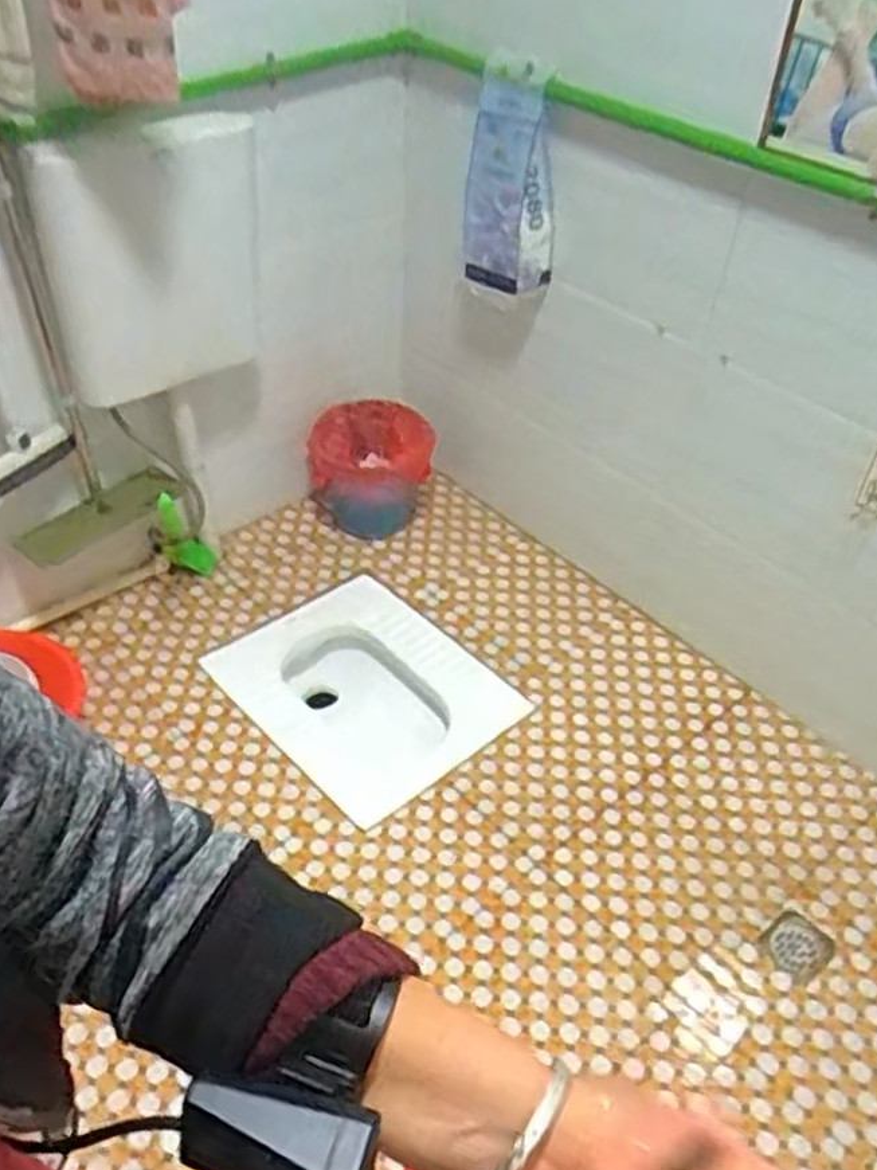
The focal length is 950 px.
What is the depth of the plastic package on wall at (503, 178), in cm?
167.2
